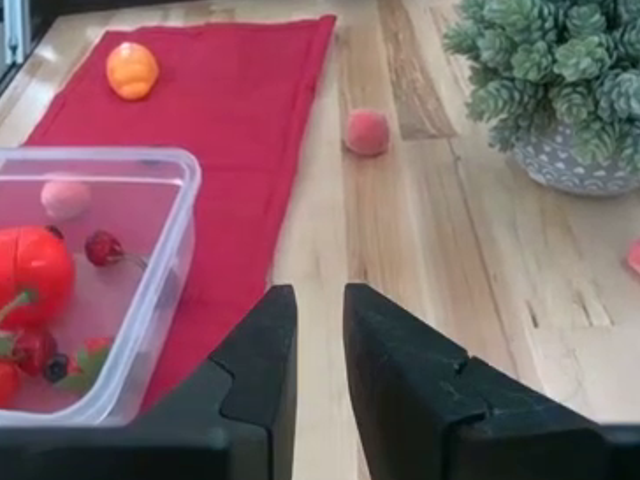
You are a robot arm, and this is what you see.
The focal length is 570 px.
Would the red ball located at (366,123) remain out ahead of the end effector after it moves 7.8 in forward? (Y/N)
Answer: Y
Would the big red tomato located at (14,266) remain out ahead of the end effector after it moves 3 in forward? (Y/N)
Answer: Y
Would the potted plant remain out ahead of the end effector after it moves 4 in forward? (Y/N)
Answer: Y
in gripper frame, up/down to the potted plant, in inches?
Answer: up: 1.3
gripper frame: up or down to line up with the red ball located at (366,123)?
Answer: down
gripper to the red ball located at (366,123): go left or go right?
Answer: right
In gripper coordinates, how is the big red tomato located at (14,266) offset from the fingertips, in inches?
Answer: left: 5.6, down: 3.1, forward: 6.7
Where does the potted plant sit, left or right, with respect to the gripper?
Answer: right
